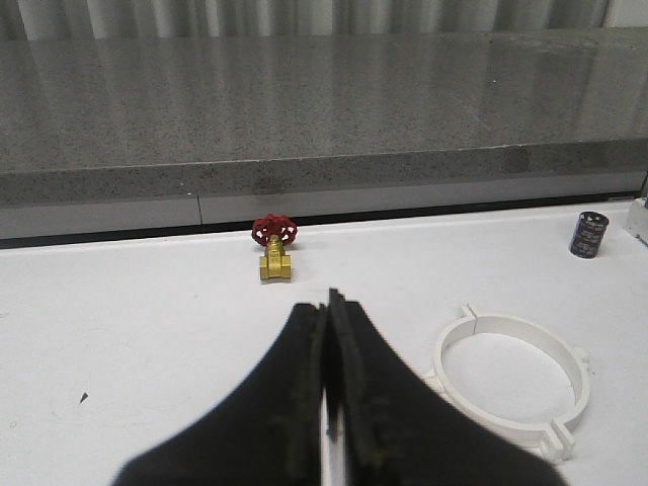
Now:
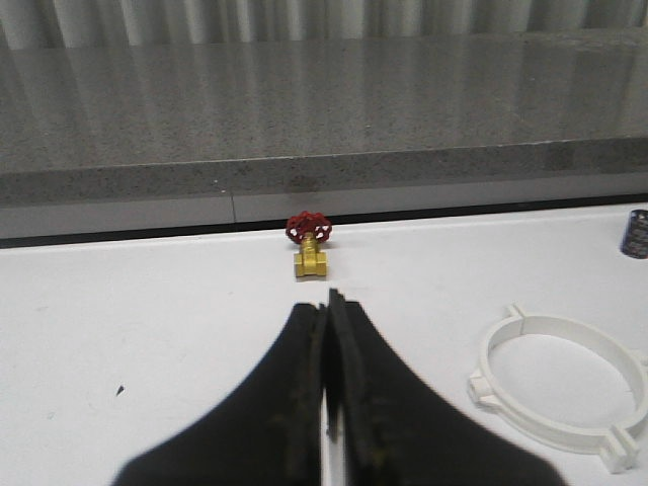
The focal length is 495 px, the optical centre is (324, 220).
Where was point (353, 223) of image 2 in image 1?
[317, 224]
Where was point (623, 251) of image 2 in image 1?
[572, 251]
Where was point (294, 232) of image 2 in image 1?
[260, 234]
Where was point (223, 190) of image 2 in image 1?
[189, 193]
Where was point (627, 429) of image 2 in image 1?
[565, 424]
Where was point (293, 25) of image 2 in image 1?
[262, 21]
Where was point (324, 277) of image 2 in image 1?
[289, 280]
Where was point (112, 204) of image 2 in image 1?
[76, 206]
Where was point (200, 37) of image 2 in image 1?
[168, 31]
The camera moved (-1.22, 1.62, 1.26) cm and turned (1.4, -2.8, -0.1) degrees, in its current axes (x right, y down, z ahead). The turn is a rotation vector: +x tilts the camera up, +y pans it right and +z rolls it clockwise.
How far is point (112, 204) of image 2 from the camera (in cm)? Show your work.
In image 1: (76, 206)
Lens distortion: small
Without the rotation = (76, 206) rotated by (-1.4, 2.8, 0.1) degrees = (106, 218)
Disparity in y = 218 - 204 = 14 px
Pixels from centre = 218 - 220 = -2 px
Depth = (focal length × move down - pixels from centre × move ahead) / disparity = (495 × 1.62 - (-2) × 1.26) / 14 = (801.9 - (-2.52)) / 14 = 804.42 / 14 = 57.5 cm
